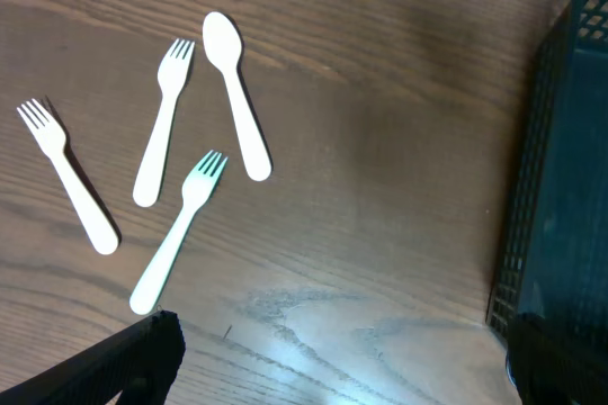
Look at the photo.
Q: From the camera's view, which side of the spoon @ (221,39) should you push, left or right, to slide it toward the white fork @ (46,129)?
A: Right
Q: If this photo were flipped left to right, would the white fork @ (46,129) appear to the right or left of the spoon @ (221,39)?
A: Right
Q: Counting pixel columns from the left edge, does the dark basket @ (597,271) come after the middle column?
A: Yes
